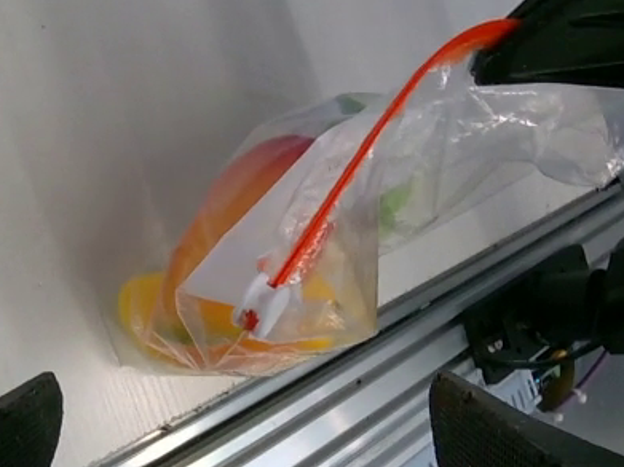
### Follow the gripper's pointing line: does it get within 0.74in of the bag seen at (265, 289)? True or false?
false

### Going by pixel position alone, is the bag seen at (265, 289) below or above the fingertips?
above

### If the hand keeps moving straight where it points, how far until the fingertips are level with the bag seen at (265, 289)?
around 68mm

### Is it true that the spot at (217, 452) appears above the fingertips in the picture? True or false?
false

